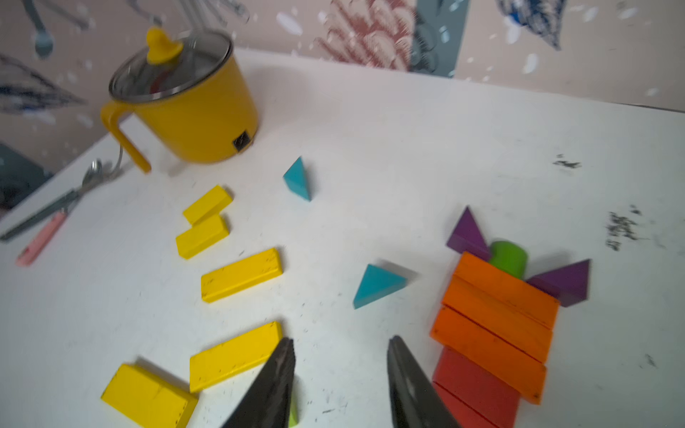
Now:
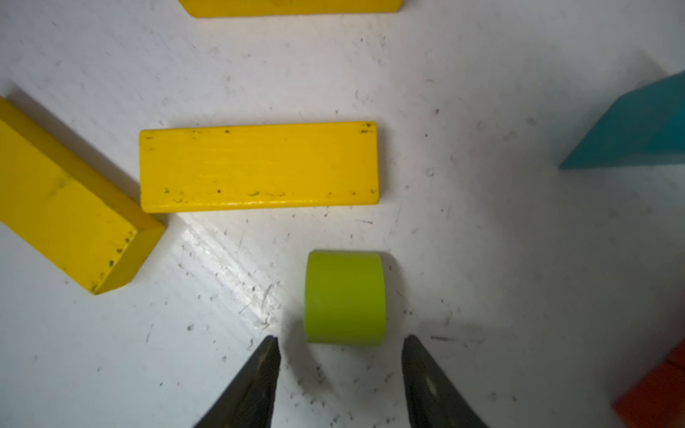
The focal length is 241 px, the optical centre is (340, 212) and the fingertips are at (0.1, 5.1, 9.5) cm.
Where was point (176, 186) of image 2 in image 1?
[203, 375]
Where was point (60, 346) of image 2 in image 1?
out of view
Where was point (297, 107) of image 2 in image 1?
[250, 323]
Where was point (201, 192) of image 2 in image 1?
[213, 374]
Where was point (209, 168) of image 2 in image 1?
[216, 362]
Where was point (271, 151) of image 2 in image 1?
[239, 346]
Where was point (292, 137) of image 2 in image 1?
[246, 338]
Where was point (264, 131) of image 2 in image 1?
[236, 339]
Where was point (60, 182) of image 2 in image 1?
[158, 390]
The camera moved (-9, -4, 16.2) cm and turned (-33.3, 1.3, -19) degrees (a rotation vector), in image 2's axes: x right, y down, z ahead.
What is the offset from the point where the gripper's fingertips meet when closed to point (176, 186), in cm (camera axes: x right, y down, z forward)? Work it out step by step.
Same point in image 1: (203, 375)
Lens distortion: small, but non-square pixels can throw off triangulation
Depth by eye ≈ 8.8 cm
Right of the camera = (x - centre x) · depth / focal length = (176 - 340) · 8.8 / 241 = -6.0 cm
Down from the camera = (y - centre y) · depth / focal length = (186 - 212) · 8.8 / 241 = -0.9 cm
From the fingertips = (right, down, depth) - fingertips = (-6.0, -0.9, 8.8) - (0.1, 5.1, 9.5) = (-6.1, -6.0, -0.7) cm
Between the fingers? no
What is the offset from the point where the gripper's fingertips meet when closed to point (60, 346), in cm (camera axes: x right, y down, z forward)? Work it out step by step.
Same point in image 1: out of view, so can't triangulate
Depth by eye ≈ 10.2 cm
Right of the camera ≈ -11.9 cm
Down from the camera ≈ 5.3 cm
From the fingertips = (right, down, depth) - fingertips = (-11.9, 5.3, 10.2) - (0.1, 5.1, 9.5) = (-12.0, 0.2, 0.7) cm
Between the fingers? no
